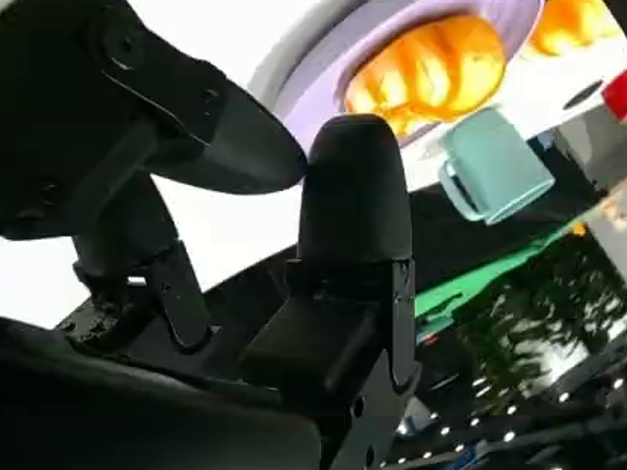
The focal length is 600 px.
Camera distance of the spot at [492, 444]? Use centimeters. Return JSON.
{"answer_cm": 508.3}
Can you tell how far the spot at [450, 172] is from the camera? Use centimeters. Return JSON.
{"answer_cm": 61.6}
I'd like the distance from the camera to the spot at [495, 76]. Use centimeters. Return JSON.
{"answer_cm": 36.8}
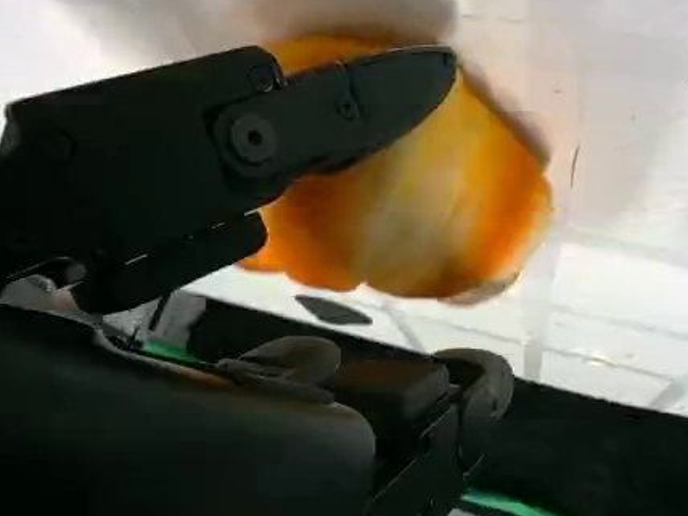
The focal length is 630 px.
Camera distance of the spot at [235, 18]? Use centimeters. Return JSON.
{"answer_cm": 16.2}
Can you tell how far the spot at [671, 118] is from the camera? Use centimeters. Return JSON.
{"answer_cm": 13.1}
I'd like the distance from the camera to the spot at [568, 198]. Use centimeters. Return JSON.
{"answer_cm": 18.4}
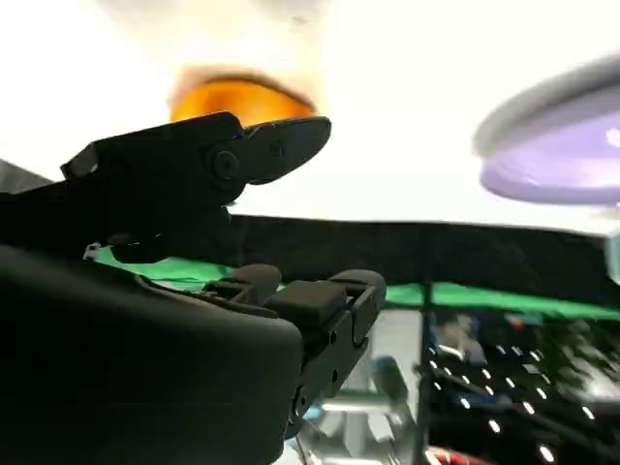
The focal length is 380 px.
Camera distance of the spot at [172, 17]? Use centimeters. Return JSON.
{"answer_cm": 18.5}
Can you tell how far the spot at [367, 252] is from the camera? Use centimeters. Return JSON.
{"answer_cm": 91.7}
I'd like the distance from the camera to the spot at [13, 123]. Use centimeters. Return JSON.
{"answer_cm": 33.6}
